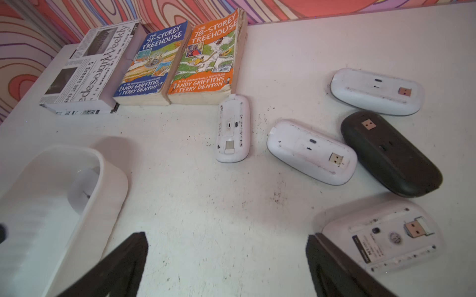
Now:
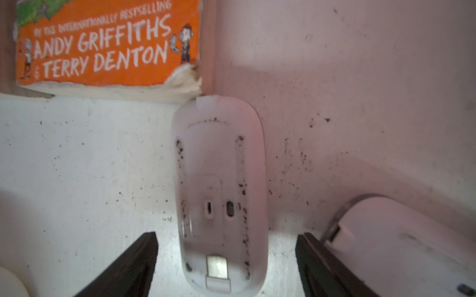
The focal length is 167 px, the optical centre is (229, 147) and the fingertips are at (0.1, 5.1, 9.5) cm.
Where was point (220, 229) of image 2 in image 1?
[232, 130]
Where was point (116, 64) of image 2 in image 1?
[205, 87]
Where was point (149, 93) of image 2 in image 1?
[213, 94]
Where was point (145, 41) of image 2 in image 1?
[215, 81]
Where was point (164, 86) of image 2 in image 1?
[220, 90]
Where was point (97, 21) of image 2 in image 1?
[201, 78]
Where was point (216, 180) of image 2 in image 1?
[232, 115]
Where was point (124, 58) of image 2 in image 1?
[208, 85]
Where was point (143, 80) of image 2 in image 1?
[213, 89]
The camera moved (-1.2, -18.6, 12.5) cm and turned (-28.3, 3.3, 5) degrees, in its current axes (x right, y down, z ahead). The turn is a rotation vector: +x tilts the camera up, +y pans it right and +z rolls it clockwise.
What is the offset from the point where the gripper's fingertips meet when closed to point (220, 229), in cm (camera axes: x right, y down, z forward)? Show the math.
Match in image 1: (232, 130)
Lens distortion: small
With the camera's turn undone = (232, 130) rotated by (28.3, -3.3, -5) degrees = (216, 34)
Parallax in y = 34 - 229 = -195 px
Pixels from centre = 34 - 147 = -113 px
Depth = (focal length * move down - pixels from centre * move ahead) / parallax = (167 * (-18.6) - (-113) * 12.5) / (-195) = (-3106.2 - (-1412.5)) / (-195) = -1693.7 / (-195) = 8.7 cm
Right of the camera ~ -0.5 cm
Down from the camera ~ 4.0 cm
From the fingertips = (right, down, depth) - fingertips = (-0.5, 4.0, 8.7) - (0.1, 5.1, 9.5) = (-0.6, -1.1, -0.8) cm
Would closing now pinch that exact spot? maybe
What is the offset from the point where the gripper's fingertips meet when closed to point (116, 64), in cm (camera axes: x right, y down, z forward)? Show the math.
Match in image 1: (205, 87)
Lens distortion: small, but non-square pixels can throw off triangulation
Depth ~ 9.0 cm
Right of the camera ~ -6.1 cm
Down from the camera ~ -4.2 cm
From the fingertips = (right, down, depth) - fingertips = (-6.1, -4.2, 9.0) - (0.1, 5.1, 9.5) = (-6.2, -9.3, -0.5) cm
Would closing now pinch that exact spot? no
